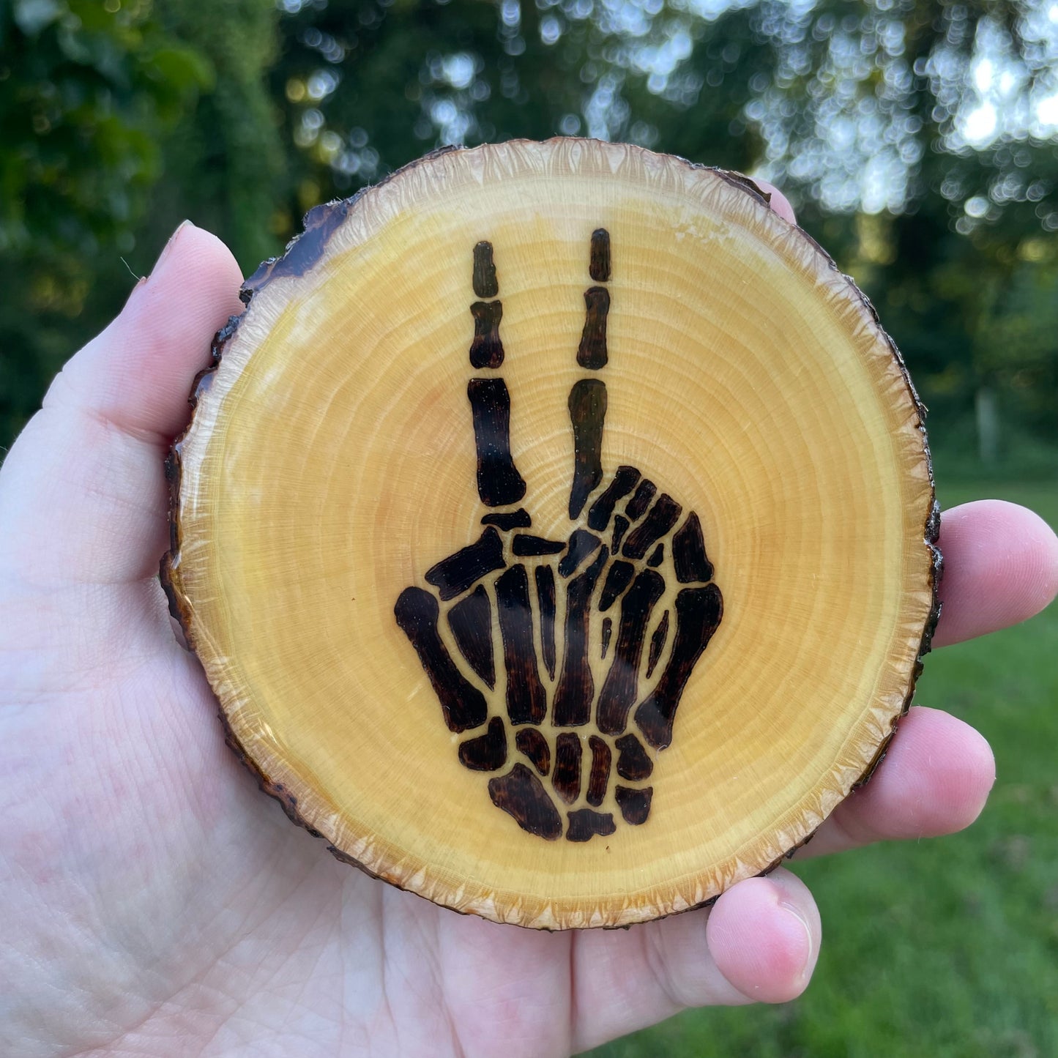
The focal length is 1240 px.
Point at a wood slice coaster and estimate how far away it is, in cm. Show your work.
Pixel: (554, 530)
Opposite edges: (438, 154), (671, 911)
Span in pixels = √((671 - 438)² + (911 - 154)²) = 792 px
Real span ≈ 10.1 cm
Depth = focal length · real span / span in pixels = 1240 · 10.1 / 792 = 15.8 cm
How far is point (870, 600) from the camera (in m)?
0.160
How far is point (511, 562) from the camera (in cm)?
16.2
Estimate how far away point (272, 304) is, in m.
0.153
